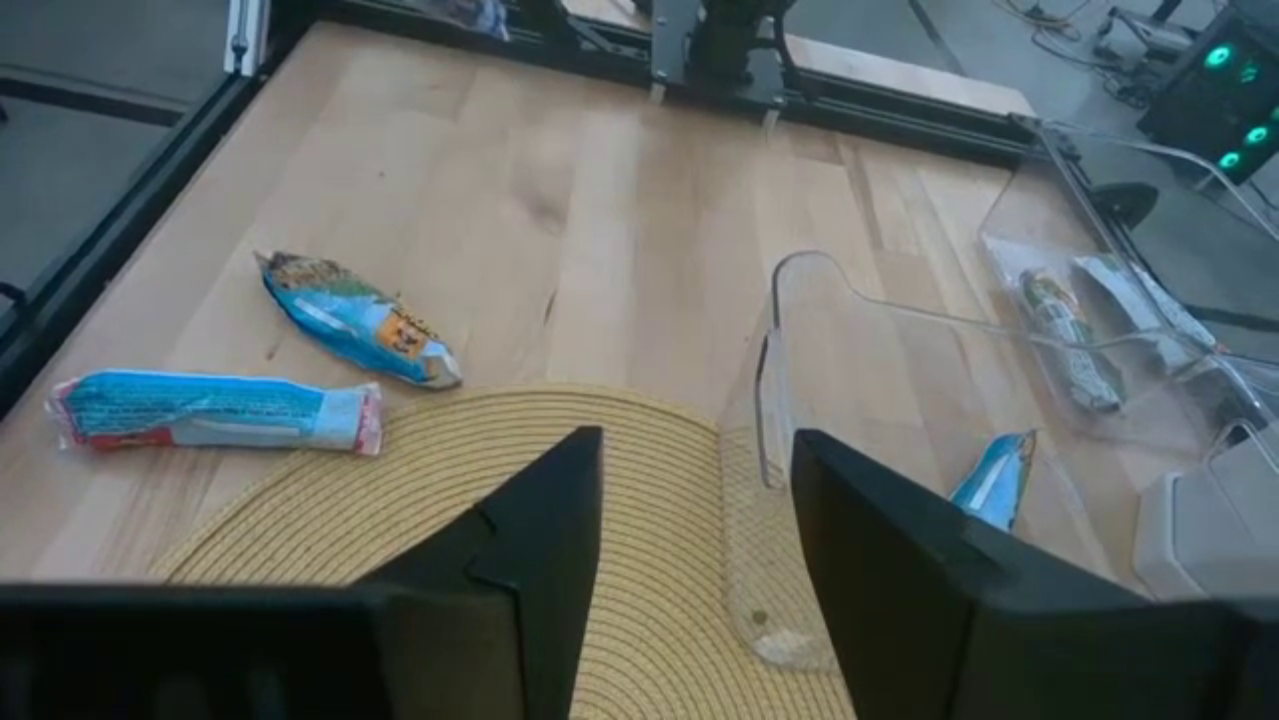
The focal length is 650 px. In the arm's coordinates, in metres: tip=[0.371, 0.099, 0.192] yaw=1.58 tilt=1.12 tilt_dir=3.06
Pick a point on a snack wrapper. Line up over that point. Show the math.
Snack wrapper: pixel (340, 309)
Spot straight below the gripper: below the picture
Gap right in the picture ≈ -0.136 m
Gap up in the picture ≈ 0.185 m
Picture right, in the arm's axes = (cos(yaw), sin(yaw)) = (cos(1.58), sin(1.58)) = (-0.009, 1.000)
Picture up, in the arm's axes = (-sin(yaw), cos(yaw)) = (-1.000, -0.009)
Move = gap right × picture right + gap up × picture up = -0.136 × (-0.009, 1.000) + 0.185 × (-1.000, -0.009) = (-0.184, -0.138) m
New position = tip + move = (0.371, 0.099) + (-0.184, -0.138) = (0.187, -0.039) m
Length of the move = √((-0.184)² + (-0.138)²) = 0.230 m
Lined up already (within 0.02 m)? 0.230 ≥ 0.02, so no
